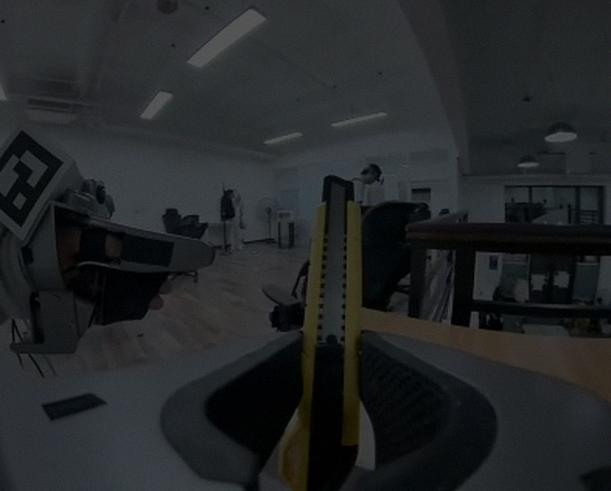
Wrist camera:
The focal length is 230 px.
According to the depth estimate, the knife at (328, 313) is 0.1 m from the camera.
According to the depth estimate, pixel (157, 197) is 4.5 m from the camera.
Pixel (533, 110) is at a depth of 2.7 m.
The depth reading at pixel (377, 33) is 2.4 m.
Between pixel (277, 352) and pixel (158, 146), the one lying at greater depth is pixel (158, 146).
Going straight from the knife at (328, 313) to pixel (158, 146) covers 5.8 m.
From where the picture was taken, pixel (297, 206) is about 5.6 m away.
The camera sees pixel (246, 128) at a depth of 5.5 m.
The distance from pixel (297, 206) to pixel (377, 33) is 4.0 m.
